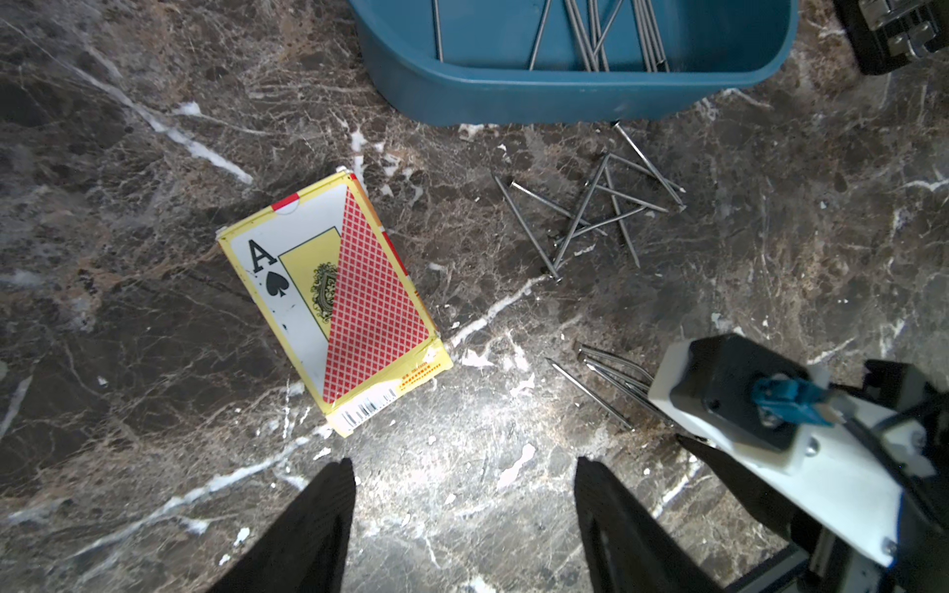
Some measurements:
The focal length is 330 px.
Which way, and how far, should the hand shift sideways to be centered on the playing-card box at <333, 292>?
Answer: 6.3 cm to the left
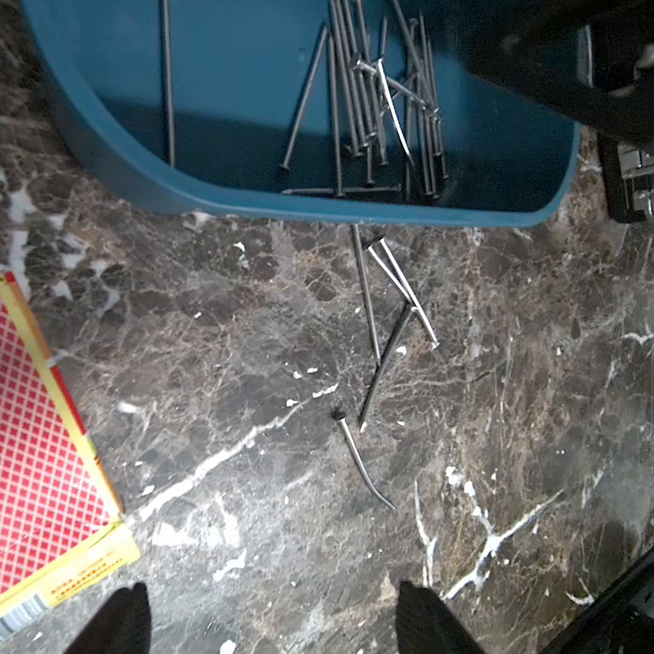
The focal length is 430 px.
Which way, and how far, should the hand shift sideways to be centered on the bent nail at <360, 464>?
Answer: 4.6 cm to the right
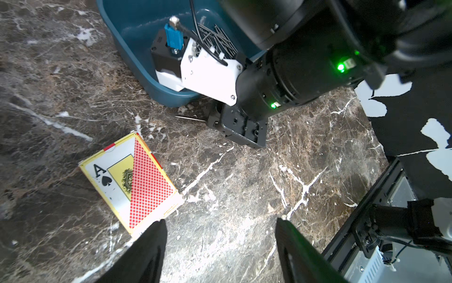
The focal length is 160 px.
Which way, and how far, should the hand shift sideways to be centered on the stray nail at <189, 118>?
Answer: 5.2 cm to the left
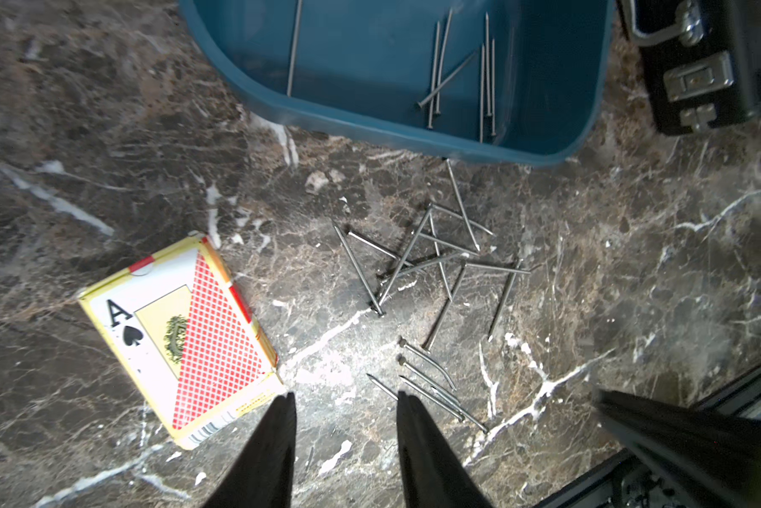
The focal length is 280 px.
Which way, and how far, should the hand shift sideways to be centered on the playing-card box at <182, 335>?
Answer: 9.4 cm to the left
